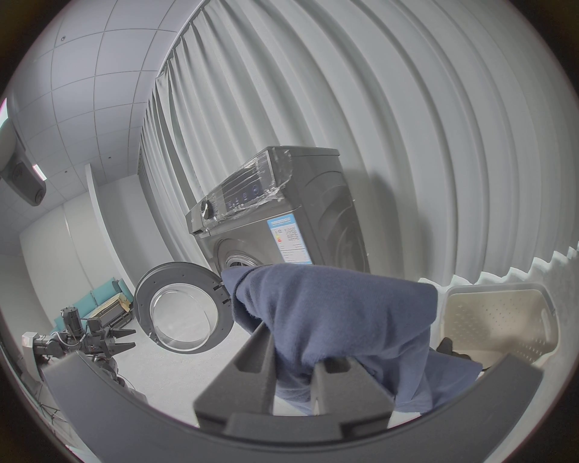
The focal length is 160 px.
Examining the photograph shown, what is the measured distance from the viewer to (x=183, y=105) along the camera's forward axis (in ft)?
3.52

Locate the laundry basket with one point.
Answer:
[501, 319]

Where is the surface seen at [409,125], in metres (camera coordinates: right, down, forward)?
(0.522, -0.463, 0.501)

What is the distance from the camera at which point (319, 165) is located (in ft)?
1.30

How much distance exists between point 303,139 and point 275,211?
2.150 feet

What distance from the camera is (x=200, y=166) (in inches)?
49.69

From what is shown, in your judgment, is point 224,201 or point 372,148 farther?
point 372,148

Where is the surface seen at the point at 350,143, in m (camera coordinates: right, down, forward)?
(0.292, -0.424, 0.674)

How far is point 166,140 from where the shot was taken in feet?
4.11

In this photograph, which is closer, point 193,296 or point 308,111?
point 193,296

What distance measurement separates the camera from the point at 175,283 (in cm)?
53.6

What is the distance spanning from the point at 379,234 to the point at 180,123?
194.4cm

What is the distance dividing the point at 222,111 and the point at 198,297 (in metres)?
1.19

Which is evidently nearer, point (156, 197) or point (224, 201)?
point (224, 201)

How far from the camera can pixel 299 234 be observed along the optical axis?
0.30 meters

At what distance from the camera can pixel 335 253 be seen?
38.7 cm

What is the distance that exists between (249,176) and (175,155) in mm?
1649

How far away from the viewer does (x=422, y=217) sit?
647mm
